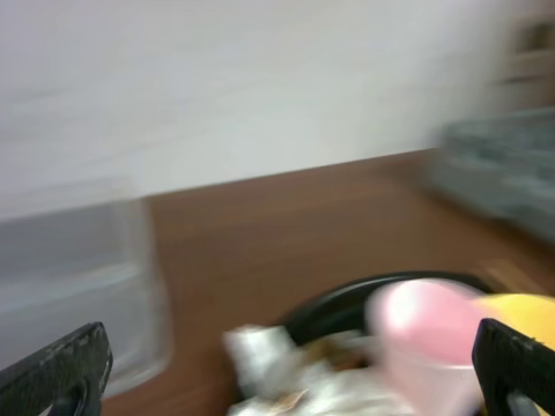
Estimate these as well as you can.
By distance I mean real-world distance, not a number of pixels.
need distance the spot at pixel (456,253) to the spot at pixel (391,32) 425 mm
Please compute the straight-line distance between the spot at pixel (26,391) and the spot at pixel (223,60). 571 mm
Depth-wise, which is further back, the spot at pixel (249,79) or the spot at pixel (26,391)? the spot at pixel (249,79)
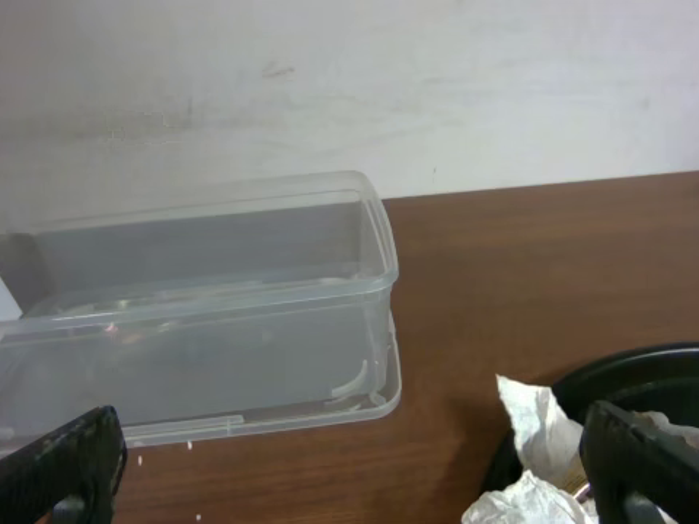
need distance the spot at pixel (372,34) to the spot at pixel (275,131) 159 mm
Please compute the straight-line distance between the spot at pixel (679,392) and the spot at pixel (169,26). 578 mm
Depth-wise, which is further back, the spot at pixel (546,351) or the spot at pixel (10,56)? the spot at pixel (10,56)
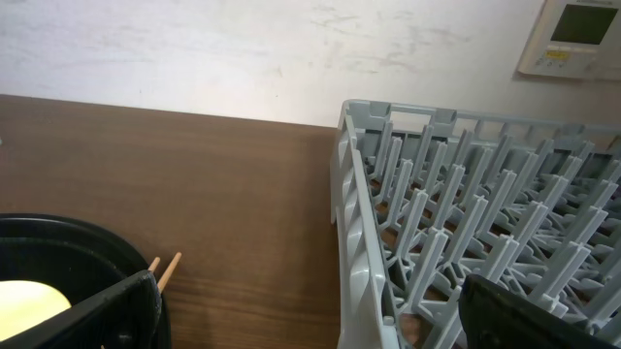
need distance the spot at pixel (378,299) to the spot at pixel (538,152) 397 mm
Please compute the straight-line distance between the spot at pixel (201,321) and the spot at pixel (89,148). 364 mm
Depth-wise, which is further back, the spot at pixel (423,191) or the spot at pixel (378,299)? the spot at pixel (423,191)
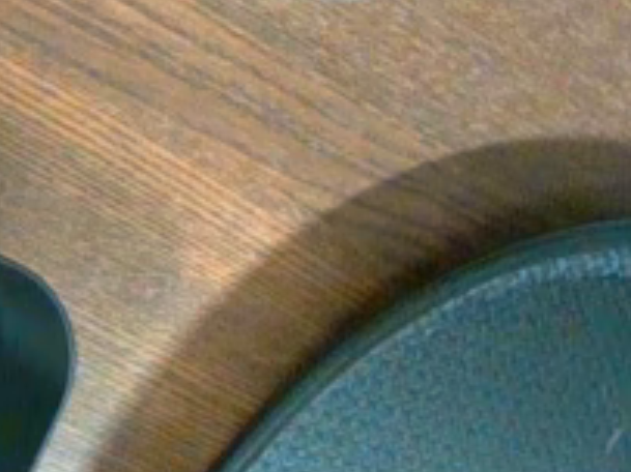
need distance the spot at pixel (188,153) to the spot at pixel (610,439) 181 mm
Please compute the straight-line distance between the spot at pixel (592,72) and the spot at pixel (256,442). 161 mm
Depth-wise, which is further back, the spot at pixel (113,169) or the spot at pixel (592,72)? the spot at pixel (592,72)
